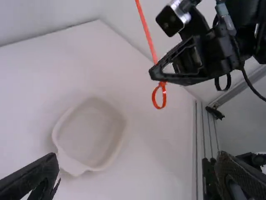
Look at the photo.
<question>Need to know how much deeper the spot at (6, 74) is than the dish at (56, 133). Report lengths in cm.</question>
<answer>6.0 centimetres</answer>
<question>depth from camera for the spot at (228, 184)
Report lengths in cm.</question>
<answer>8.2 centimetres</answer>
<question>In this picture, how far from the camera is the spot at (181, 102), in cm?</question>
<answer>80.3 centimetres</answer>
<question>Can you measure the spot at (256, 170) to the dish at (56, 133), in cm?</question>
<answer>33.0 centimetres</answer>
